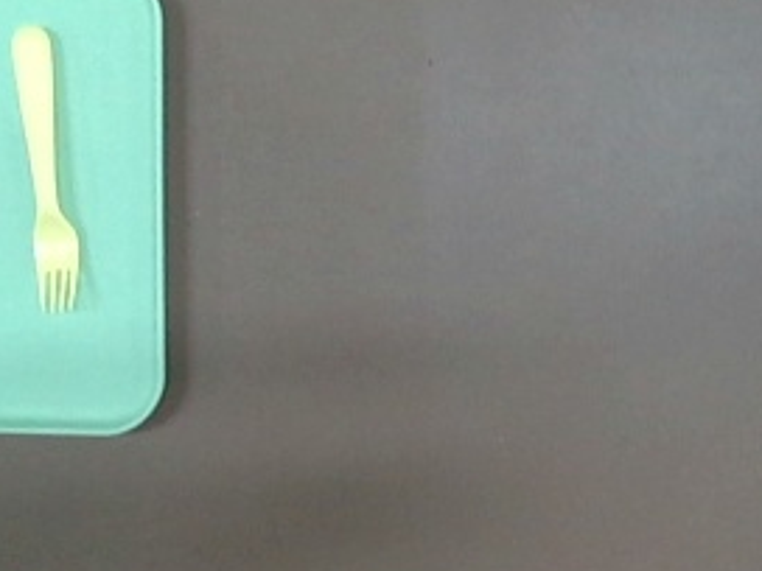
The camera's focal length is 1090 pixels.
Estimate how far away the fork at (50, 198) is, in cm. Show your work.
Real size: about 16.0 cm
Opposite edges: (32, 25), (63, 312)
Apparent size = sqrt((63 - 32)^2 + (312 - 25)^2) = 289 px
Distance = focal length * real size / apparent size = 1090 * 16.0 / 289 = 60.3 cm
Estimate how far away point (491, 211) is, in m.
0.607
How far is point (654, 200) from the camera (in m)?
0.606
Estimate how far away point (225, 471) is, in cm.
62.1
